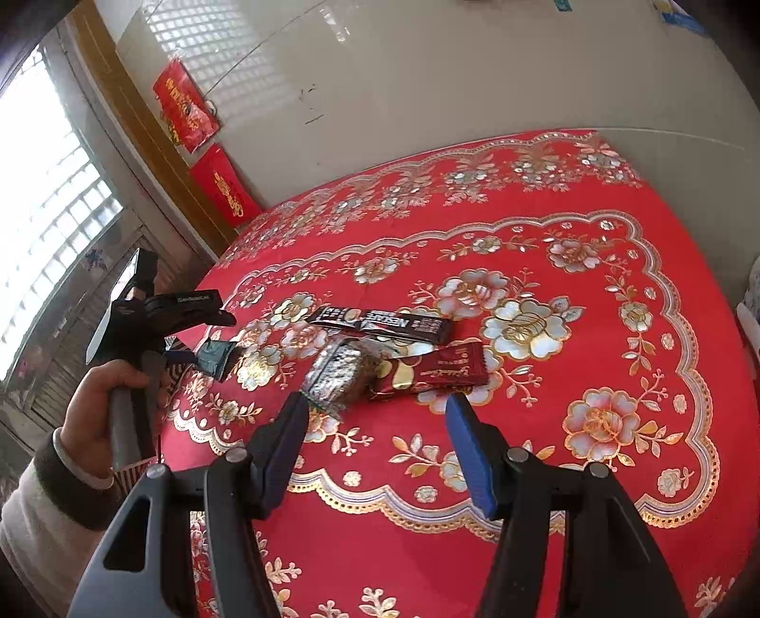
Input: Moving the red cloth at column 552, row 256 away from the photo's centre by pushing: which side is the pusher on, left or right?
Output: Left.
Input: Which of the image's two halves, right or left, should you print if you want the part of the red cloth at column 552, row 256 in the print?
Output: Right.
